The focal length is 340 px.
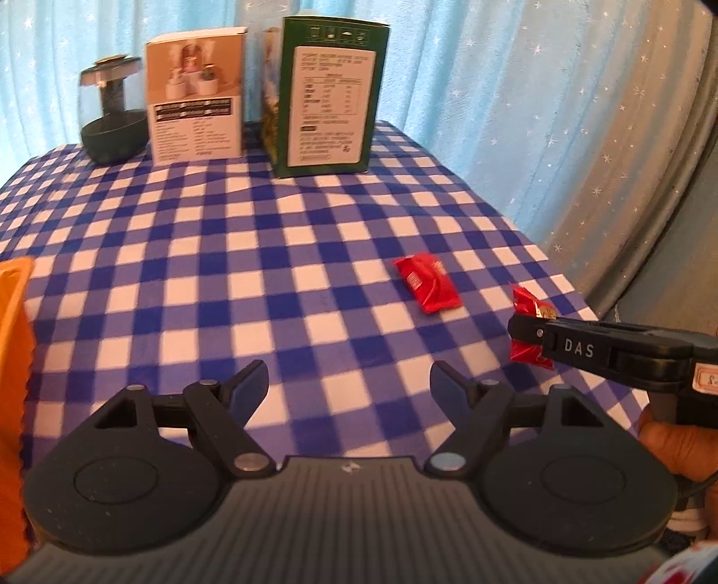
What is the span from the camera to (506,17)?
1.623 feet

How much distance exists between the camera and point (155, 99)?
348 mm

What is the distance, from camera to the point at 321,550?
0.039 metres

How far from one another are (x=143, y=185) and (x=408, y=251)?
346 millimetres

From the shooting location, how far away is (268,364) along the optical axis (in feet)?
0.745

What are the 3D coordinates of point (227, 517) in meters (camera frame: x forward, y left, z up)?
(0.043, 0.020, -0.039)

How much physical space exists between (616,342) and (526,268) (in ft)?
0.837

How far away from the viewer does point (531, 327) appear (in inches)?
8.09

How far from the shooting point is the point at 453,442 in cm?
6.6

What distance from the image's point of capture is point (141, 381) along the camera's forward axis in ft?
0.645

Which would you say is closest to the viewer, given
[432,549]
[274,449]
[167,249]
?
[432,549]

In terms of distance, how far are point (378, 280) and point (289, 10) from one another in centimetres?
54.2

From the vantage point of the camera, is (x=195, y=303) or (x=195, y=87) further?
(x=195, y=87)

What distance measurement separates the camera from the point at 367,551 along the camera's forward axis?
1.51 inches

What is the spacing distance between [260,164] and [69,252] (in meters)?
0.275

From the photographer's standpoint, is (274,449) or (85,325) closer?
(274,449)

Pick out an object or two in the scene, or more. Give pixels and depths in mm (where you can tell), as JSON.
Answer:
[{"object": "green box", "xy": [330, 97], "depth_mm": 352}, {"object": "tan box", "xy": [198, 97], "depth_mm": 365}, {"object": "orange container", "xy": [14, 360]}, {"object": "held packet", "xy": [528, 353], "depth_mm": 217}]

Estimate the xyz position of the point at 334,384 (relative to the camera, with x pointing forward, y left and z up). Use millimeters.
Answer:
(224, 11, -69)
